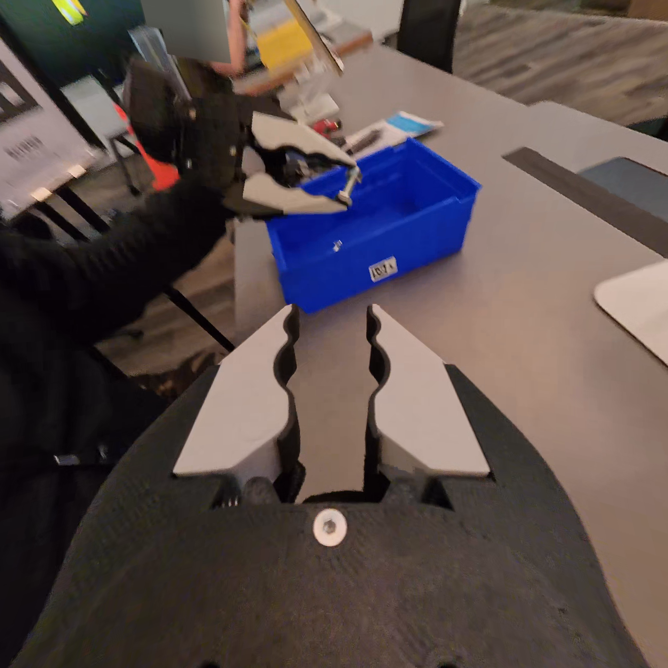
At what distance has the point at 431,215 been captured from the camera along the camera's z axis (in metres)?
0.359

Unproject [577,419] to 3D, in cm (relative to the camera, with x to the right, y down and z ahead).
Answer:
(23.6, 8.3, 27.2)

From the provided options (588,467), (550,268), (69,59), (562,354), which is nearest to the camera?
(588,467)

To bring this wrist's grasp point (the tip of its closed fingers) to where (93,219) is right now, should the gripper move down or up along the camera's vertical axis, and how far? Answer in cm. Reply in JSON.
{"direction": "up", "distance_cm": 22.9}

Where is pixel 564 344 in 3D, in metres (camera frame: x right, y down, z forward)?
(0.259, 0.012, 0.315)

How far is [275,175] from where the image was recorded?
0.989 feet

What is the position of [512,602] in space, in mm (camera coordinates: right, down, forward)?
(26, 40, 41)

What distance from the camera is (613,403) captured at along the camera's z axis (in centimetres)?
27.1

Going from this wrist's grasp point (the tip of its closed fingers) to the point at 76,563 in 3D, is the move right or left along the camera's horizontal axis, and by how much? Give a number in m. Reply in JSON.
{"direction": "left", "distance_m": 0.044}

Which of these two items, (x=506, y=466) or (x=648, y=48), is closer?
(x=506, y=466)

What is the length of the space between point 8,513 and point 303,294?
0.335 meters

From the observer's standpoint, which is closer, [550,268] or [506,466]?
[506,466]

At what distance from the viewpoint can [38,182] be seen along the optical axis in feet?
1.654

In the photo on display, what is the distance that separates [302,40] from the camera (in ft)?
4.946

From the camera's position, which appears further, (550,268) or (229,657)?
(550,268)

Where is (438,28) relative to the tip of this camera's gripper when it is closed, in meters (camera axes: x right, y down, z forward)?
(0.422, -1.219, 0.979)

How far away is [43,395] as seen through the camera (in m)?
0.262

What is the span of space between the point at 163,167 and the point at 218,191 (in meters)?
3.429

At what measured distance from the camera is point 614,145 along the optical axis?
18.76 inches

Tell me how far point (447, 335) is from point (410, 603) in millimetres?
351

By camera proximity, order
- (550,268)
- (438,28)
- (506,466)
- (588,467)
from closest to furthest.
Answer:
(506,466)
(588,467)
(550,268)
(438,28)

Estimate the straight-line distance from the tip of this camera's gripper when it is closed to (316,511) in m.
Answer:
0.112

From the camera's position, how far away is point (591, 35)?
7.427 ft

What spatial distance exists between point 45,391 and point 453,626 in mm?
367

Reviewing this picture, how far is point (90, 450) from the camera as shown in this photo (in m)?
0.270

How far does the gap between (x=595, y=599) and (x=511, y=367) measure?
1.038 feet

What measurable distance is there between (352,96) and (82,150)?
899mm
